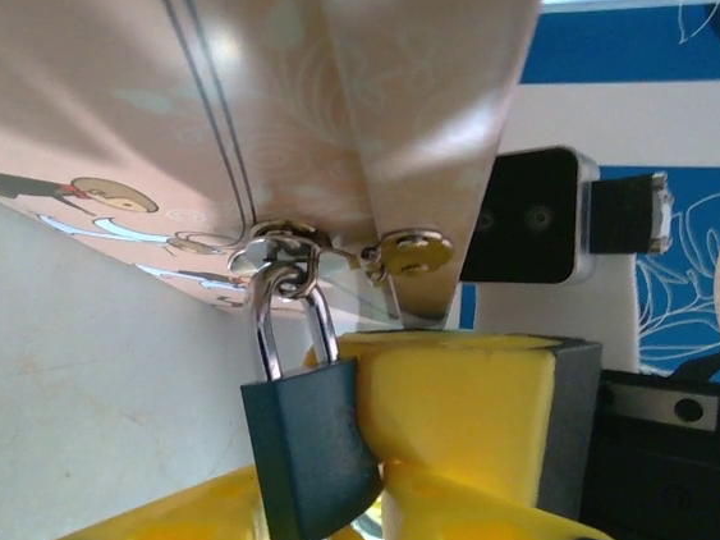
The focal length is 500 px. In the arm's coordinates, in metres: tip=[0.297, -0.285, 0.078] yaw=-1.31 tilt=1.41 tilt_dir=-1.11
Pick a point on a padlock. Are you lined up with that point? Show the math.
Padlock: at (308, 444)
Going straight down, the gripper lands at: (34, 460)
Error right in the image ≈ -0.009 m (measured in the arm's xy plane; from this camera angle, the point appears right of the landing spot)
Error up in the image ≈ 0.014 m
Image right, in the arm's axes = (cos(yaw), sin(yaw)) = (cos(-1.31), sin(-1.31)) = (0.258, -0.966)
Image up, in the arm's axes = (-sin(yaw), cos(yaw)) = (0.966, 0.258)
Move = error right · image right + error up · image up = -0.009 · (0.258, -0.966) + 0.014 · (0.966, 0.258) = (0.011, 0.012) m
Goal = tip + move = (0.297, -0.285) + (0.011, 0.012) = (0.308, -0.273) m
Distance to move = √(0.011² + 0.012²) = 0.016 m
Lined up (within 0.02 m)? 0.016 < 0.02, so yes
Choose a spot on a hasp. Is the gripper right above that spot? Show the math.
Hasp: at (283, 246)
Going straight down, the gripper lands at: (34, 460)
Error right in the image ≈ -0.001 m
Error up in the image ≈ 0.045 m
Image right, in the arm's axes = (cos(yaw), sin(yaw)) = (cos(-1.31), sin(-1.31)) = (0.258, -0.966)
Image up, in the arm's axes = (-sin(yaw), cos(yaw)) = (0.966, 0.258)
Move = error right · image right + error up · image up = -0.001 · (0.258, -0.966) + 0.045 · (0.966, 0.258) = (0.043, 0.013) m
Goal = tip + move = (0.297, -0.285) + (0.043, 0.013) = (0.340, -0.272) m
Distance to move = √(0.043² + 0.013²) = 0.045 m
Lined up (within 0.02 m)? 0.045 ≥ 0.02, so no
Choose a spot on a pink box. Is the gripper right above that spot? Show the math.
Pink box: at (104, 111)
Going straight down, the gripper lands at: (34, 460)
Error right in the image ≈ -0.029 m (measured in the arm's xy plane; from this camera angle, the point appears right of the landing spot)
Error up in the image ≈ 0.064 m
Image right, in the arm's axes = (cos(yaw), sin(yaw)) = (cos(-1.31), sin(-1.31)) = (0.258, -0.966)
Image up, in the arm's axes = (-sin(yaw), cos(yaw)) = (0.966, 0.258)
Move = error right · image right + error up · image up = -0.029 · (0.258, -0.966) + 0.064 · (0.966, 0.258) = (0.054, 0.045) m
Goal = tip + move = (0.297, -0.285) + (0.054, 0.045) = (0.351, -0.240) m
Distance to move = √(0.054² + 0.045²) = 0.070 m
Lined up (within 0.02 m)? 0.070 ≥ 0.02, so no
